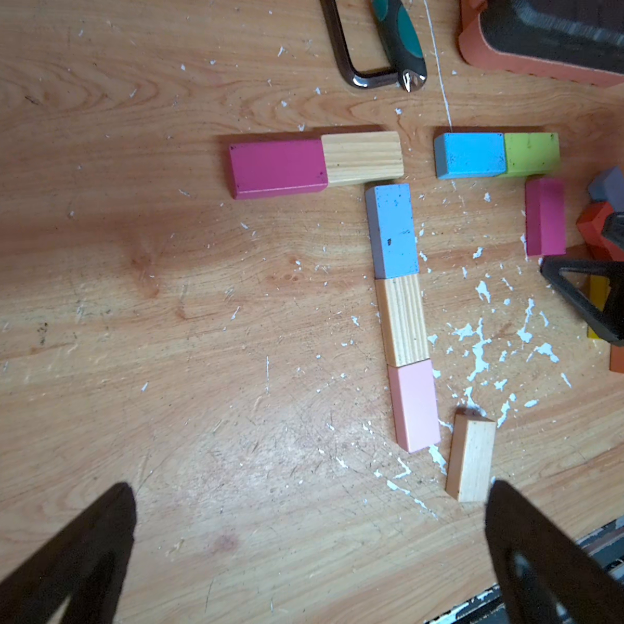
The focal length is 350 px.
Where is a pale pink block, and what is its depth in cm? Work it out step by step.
Location: (410, 380)
Edge pixels: (409, 364), (420, 449)
Size in pixels = √((420 − 409)² + (449 − 364)²) = 86 px
Actual size ≈ 5.9 cm
Depth = focal length × actual size ÷ size in pixels = 350 × 5.9 ÷ 86 = 24.0 cm
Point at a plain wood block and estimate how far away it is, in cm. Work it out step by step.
Location: (400, 295)
Edge pixels: (396, 278), (408, 364)
Size in pixels = √((408 − 396)² + (364 − 278)²) = 87 px
Actual size ≈ 5.9 cm
Depth = focal length × actual size ÷ size in pixels = 350 × 5.9 ÷ 87 = 23.7 cm
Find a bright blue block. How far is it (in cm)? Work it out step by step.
Location: (389, 200)
Edge pixels: (370, 233), (414, 228)
Size in pixels = √((414 − 370)² + (233 − 228)²) = 44 px
Actual size ≈ 3.1 cm
Depth = focal length × actual size ÷ size in pixels = 350 × 3.1 ÷ 44 = 24.7 cm
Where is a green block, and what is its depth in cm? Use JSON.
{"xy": [531, 150], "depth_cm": 28.7}
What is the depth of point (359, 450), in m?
0.255
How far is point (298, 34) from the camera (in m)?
0.233
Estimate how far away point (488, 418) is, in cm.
28.4
